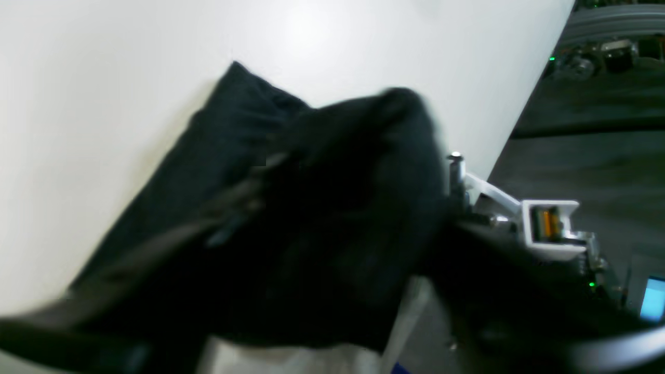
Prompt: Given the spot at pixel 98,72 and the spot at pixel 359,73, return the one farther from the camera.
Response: the spot at pixel 359,73

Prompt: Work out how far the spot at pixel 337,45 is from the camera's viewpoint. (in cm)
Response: 22.2 centimetres

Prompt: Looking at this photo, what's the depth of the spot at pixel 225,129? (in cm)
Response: 17.0 centimetres

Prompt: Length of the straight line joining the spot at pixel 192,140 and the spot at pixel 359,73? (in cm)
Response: 14.5 centimetres

